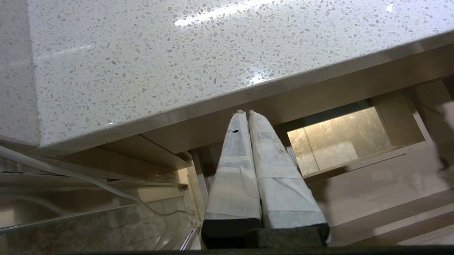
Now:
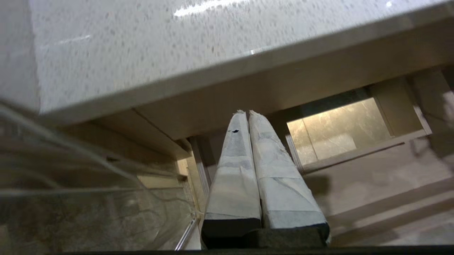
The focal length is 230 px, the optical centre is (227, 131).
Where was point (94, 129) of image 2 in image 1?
[94, 152]
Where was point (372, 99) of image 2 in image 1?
[373, 108]
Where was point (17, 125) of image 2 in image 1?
[16, 161]
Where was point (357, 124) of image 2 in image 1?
[358, 131]
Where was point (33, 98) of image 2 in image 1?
[33, 132]
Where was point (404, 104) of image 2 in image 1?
[405, 114]
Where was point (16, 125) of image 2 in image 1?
[15, 161]
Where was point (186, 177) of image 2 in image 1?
[186, 185]
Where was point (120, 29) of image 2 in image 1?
[121, 59]
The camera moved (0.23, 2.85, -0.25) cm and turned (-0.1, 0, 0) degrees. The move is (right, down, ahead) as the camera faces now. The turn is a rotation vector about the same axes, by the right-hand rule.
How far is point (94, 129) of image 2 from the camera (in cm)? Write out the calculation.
Match in image 1: (94, 152)
Lens distortion: small
With the camera's turn undone = (94, 152) rotated by (0.1, 0, 0) degrees = (94, 152)
Shift in y = 152 - 129 = 23 px
Pixels from centre = 152 - 131 = 21 px
Depth = (focal length * move down - pixels from centre * move ahead) / shift = (230 * 2.85 - 21 * (-0.25)) / 23 = (655.5 - (-5.25)) / 23 = 660.75 / 23 = 28.7 cm
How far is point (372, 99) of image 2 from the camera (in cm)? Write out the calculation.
Match in image 1: (373, 108)
Lens distortion: small
With the camera's turn undone = (373, 108) rotated by (0.1, 0, 0) degrees = (373, 108)
Shift in y = 108 - 99 = 9 px, too small to triangulate
Depth ≈ 82.7 cm
